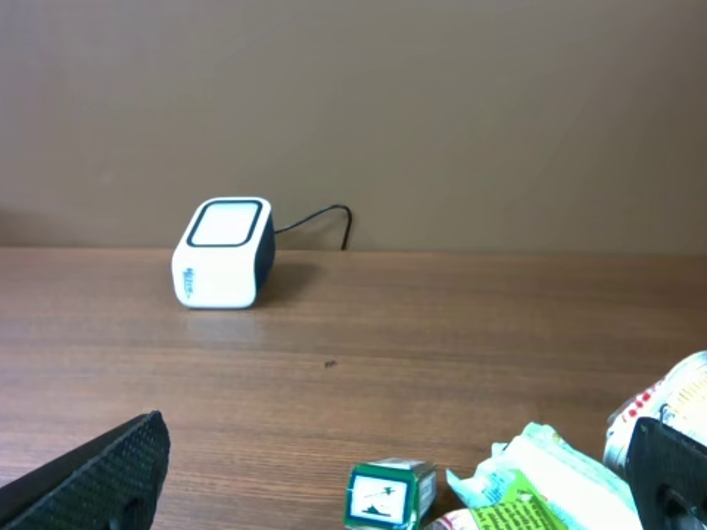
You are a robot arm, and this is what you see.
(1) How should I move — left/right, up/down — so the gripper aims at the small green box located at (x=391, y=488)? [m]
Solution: left: 0.003m, down: 0.104m
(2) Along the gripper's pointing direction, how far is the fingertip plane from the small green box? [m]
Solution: 0.076m
